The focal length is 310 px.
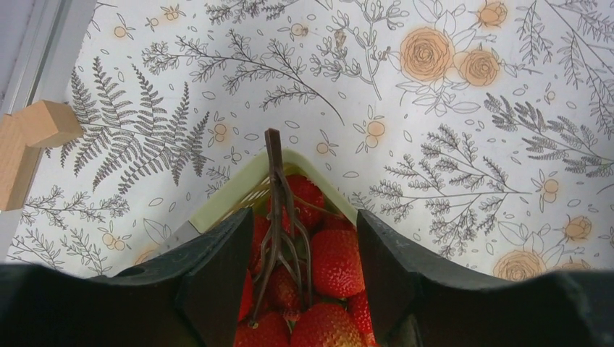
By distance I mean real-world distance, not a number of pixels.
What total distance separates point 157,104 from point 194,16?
7.2cm

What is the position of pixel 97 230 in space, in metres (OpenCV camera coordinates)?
(-0.167, 0.043, 0.243)

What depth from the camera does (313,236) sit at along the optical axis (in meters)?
0.184

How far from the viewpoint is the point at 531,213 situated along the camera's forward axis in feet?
0.764

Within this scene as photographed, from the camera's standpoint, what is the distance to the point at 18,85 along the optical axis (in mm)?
243

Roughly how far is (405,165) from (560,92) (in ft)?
0.414

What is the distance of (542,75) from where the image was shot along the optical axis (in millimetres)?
227

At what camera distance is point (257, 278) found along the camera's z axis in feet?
0.561

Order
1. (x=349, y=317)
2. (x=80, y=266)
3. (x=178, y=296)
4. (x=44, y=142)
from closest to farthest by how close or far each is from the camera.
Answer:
(x=178, y=296)
(x=349, y=317)
(x=44, y=142)
(x=80, y=266)

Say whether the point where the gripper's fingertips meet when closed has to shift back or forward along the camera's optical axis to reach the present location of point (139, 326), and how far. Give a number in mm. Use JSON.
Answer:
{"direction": "back", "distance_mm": 94}

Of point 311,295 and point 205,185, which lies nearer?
point 311,295

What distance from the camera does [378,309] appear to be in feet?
0.341

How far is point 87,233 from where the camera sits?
24.3 centimetres

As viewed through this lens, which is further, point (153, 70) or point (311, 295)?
point (153, 70)

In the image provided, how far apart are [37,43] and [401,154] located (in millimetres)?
295

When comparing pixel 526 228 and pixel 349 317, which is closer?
pixel 349 317

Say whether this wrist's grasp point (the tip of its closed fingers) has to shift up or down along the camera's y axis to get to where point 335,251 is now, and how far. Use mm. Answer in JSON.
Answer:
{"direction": "down", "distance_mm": 21}

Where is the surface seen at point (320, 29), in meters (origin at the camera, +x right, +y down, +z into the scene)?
(0.009, -0.110, 0.230)

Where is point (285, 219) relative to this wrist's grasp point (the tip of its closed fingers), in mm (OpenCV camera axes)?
(-10, 4, 15)

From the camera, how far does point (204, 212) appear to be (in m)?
0.157

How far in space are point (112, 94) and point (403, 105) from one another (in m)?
0.222

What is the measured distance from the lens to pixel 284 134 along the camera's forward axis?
0.771ft

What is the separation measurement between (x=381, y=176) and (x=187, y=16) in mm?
190

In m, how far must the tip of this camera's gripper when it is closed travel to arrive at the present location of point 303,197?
0.036

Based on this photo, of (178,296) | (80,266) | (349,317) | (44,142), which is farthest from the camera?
(80,266)

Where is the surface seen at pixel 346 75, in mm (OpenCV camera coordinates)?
(28, -75, 231)

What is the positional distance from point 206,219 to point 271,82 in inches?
4.80
